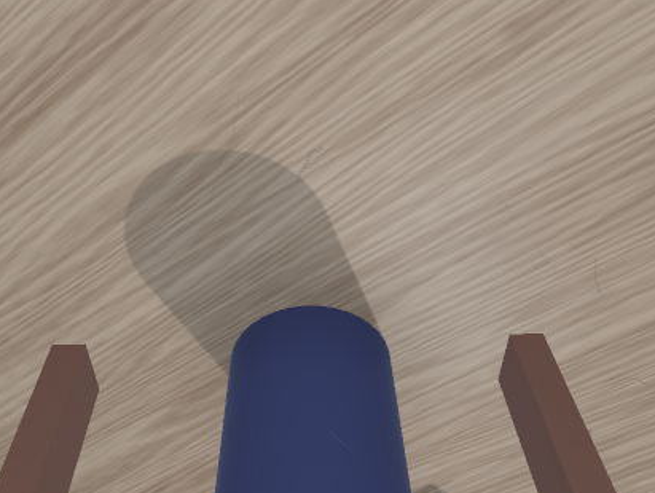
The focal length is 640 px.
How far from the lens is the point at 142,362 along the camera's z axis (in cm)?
27.6

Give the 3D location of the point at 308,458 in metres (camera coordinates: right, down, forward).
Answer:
(-0.006, 0.067, 0.200)

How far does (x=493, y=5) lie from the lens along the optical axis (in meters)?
0.20

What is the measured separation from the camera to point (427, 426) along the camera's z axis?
307 millimetres

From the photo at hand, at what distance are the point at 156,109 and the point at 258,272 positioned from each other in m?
0.07

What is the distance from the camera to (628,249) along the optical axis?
250mm

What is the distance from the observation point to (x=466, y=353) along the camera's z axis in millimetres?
279

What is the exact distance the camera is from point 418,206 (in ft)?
0.77

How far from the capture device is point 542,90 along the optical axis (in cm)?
21.1

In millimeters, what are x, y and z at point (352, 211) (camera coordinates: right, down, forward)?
(9, -12, 235)

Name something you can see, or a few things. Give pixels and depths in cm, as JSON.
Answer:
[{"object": "mug", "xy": [313, 455], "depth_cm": 20.1}]

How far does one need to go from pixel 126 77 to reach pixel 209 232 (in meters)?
0.06

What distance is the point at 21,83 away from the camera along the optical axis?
0.666 ft
